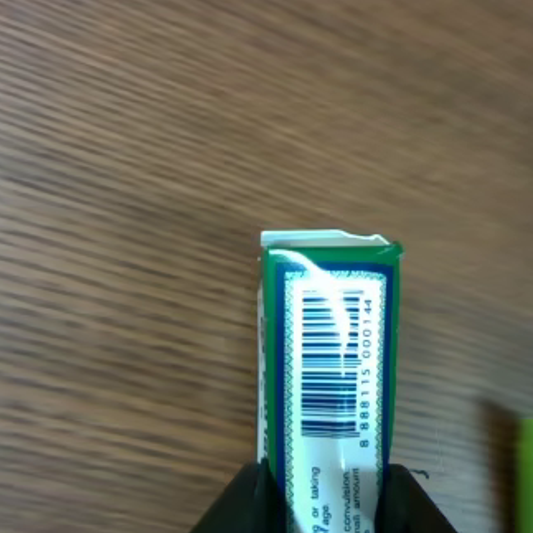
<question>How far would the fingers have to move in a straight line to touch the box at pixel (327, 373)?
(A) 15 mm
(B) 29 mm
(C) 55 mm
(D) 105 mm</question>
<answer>(B) 29 mm</answer>
